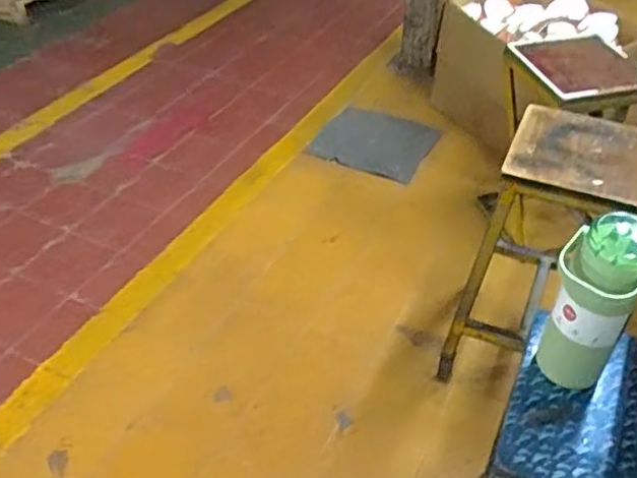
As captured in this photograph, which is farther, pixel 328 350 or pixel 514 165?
pixel 328 350

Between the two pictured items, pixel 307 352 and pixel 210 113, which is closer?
pixel 307 352

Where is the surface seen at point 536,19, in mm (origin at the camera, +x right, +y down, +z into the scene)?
(738, -740, 2120)

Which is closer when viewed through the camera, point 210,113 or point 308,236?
point 308,236

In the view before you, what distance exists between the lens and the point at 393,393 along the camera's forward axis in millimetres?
1512

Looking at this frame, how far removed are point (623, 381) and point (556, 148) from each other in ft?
1.546

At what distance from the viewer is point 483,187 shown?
6.457 ft

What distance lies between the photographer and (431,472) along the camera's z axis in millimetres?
1352

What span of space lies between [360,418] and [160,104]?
1.551 m

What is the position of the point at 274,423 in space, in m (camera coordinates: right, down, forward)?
(-0.100, 0.423, 1.470)

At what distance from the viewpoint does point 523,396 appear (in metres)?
0.885

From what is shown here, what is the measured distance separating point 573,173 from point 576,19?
4.086 feet

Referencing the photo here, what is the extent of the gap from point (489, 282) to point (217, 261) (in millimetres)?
776

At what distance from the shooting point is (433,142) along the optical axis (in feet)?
7.271

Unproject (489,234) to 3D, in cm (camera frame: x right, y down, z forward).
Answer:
(34.9, -0.9, 129.0)

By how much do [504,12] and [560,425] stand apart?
5.924 feet

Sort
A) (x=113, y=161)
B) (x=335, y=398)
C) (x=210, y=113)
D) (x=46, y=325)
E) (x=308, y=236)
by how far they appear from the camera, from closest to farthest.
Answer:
(x=335, y=398) → (x=46, y=325) → (x=308, y=236) → (x=113, y=161) → (x=210, y=113)

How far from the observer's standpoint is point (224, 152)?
2.280 meters

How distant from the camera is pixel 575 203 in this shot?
1146 millimetres

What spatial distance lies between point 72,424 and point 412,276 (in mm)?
932

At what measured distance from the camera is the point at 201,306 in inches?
68.13

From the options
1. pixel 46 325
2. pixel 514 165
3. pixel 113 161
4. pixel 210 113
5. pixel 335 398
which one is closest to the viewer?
pixel 514 165

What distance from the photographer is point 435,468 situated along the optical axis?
53.45 inches
